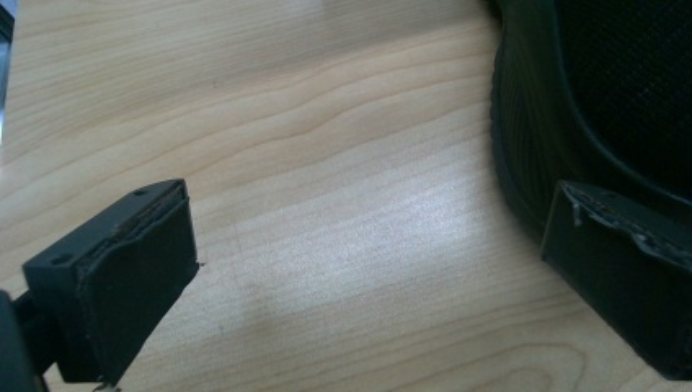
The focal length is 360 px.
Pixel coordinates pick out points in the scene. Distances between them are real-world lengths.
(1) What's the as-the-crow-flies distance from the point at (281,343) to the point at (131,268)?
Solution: About 6.4 cm.
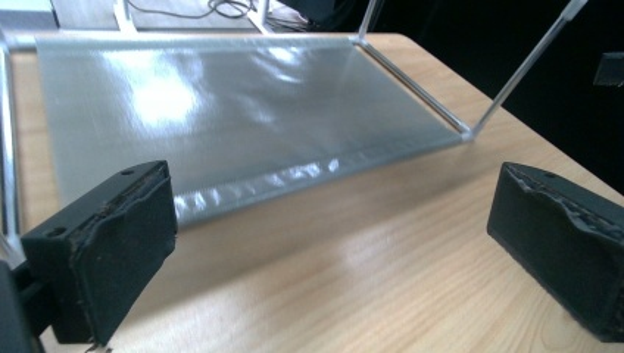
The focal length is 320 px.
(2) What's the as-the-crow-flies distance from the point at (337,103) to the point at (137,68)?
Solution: About 23.2 cm.
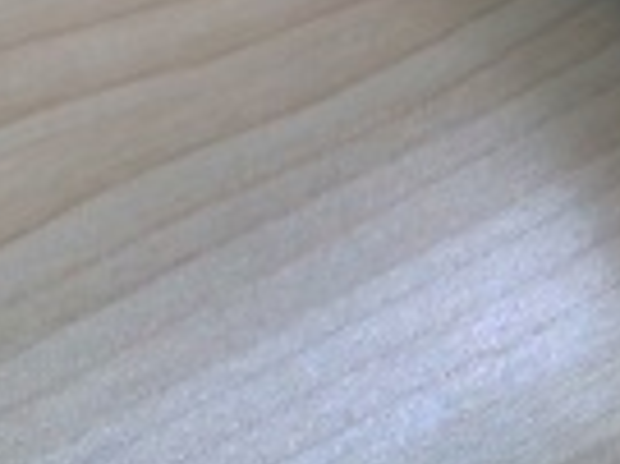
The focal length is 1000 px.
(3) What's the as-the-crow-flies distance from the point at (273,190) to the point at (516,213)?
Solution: About 3.3 cm.
